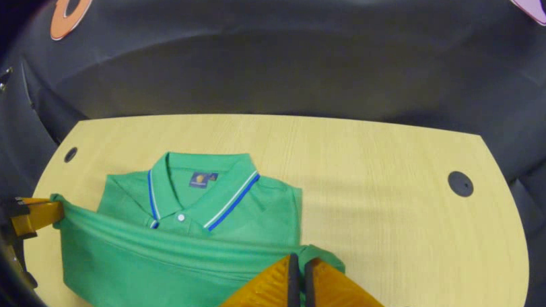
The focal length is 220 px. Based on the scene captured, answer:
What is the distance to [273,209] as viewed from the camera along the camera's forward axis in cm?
25.6

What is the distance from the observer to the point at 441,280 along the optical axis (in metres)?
0.152

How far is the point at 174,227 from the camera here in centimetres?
24.1

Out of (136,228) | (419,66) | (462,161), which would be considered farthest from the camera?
(462,161)

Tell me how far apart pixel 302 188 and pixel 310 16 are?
0.266 metres

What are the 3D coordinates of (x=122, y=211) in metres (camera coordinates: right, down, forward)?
(-0.234, 0.092, 0.259)

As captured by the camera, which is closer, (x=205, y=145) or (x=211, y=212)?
(x=211, y=212)

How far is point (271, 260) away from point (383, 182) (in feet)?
0.650

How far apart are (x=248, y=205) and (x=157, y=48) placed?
33.1 cm

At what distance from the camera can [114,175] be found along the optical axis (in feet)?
1.024

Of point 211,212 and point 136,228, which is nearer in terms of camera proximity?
point 136,228

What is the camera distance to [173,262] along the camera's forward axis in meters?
0.190

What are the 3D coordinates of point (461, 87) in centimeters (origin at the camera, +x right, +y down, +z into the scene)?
(31.6, -14.0, 24.7)

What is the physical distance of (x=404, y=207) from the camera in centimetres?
24.0

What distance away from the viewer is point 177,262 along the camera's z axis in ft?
0.621

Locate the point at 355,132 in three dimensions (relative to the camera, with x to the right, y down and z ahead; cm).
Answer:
(14.3, -4.4, 35.6)

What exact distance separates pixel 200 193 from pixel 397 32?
37.3cm

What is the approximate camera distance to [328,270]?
0.111 meters

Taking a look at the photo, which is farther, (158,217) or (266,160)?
(266,160)

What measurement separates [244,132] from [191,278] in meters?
0.273

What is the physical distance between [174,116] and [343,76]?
1.139 feet

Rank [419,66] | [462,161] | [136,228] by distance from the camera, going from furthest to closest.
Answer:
[462,161]
[419,66]
[136,228]

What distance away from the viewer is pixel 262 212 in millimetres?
254
